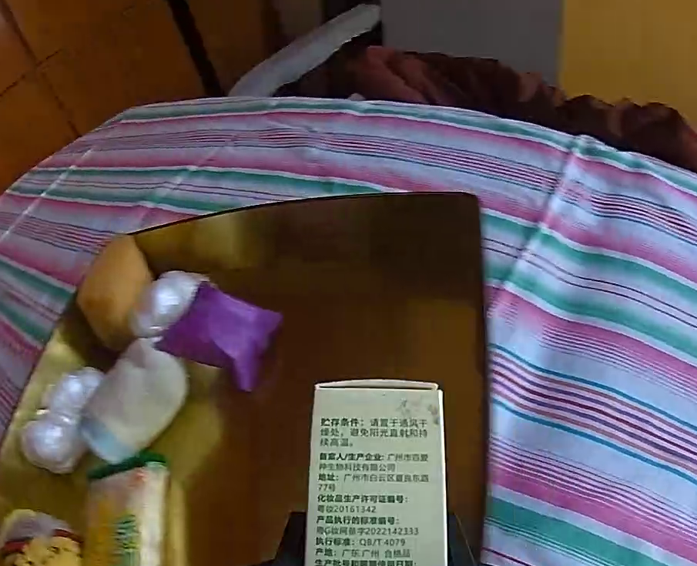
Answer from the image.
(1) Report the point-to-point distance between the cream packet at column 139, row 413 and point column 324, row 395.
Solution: approx. 17.0 centimeters
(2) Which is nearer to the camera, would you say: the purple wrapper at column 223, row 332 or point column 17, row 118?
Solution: the purple wrapper at column 223, row 332
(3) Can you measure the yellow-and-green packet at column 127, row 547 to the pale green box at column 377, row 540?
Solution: approx. 17.0 centimeters
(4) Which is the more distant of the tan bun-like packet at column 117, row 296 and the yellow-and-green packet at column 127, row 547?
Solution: the tan bun-like packet
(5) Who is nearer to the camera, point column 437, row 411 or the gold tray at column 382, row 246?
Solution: point column 437, row 411
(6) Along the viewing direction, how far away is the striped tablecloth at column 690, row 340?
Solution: approx. 23.0 centimeters
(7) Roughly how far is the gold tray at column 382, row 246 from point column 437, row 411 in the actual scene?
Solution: approx. 21.0 centimeters
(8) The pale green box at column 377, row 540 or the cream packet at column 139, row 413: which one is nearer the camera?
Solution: the pale green box
